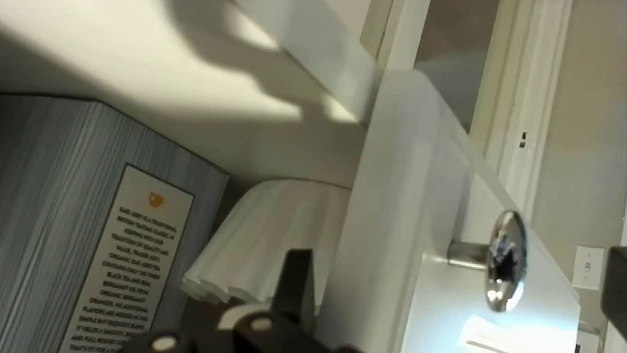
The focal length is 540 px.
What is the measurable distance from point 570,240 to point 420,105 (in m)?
1.46

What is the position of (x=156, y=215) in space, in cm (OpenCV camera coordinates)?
(-6.4, 1.6, 23.1)

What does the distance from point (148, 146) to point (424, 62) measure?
9.446 feet

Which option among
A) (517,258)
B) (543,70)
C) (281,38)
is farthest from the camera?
(543,70)

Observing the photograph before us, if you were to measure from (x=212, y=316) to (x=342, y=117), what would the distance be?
13.4 centimetres

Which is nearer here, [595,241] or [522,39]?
[595,241]

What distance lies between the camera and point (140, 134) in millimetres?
222

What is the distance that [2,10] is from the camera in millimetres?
149

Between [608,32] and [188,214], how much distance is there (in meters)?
1.67

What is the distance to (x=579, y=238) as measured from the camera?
141.8 cm

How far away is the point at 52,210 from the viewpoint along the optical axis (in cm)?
19.7

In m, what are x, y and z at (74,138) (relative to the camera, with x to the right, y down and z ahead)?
(-0.085, -0.013, 0.203)

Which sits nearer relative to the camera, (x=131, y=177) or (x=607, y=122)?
(x=131, y=177)

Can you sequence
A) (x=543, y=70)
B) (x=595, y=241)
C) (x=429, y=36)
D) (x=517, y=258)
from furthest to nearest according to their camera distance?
(x=429, y=36)
(x=543, y=70)
(x=595, y=241)
(x=517, y=258)

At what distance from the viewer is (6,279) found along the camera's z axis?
0.19m

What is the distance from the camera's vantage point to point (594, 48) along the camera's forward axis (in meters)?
1.57

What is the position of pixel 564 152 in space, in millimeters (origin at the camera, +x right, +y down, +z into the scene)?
(725, -69, 1518)

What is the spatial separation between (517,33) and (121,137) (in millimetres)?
1639

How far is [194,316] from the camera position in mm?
251

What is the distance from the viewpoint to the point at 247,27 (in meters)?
0.12

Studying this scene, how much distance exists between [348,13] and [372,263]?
57.4cm

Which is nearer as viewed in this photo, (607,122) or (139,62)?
(139,62)

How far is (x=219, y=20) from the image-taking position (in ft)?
0.40
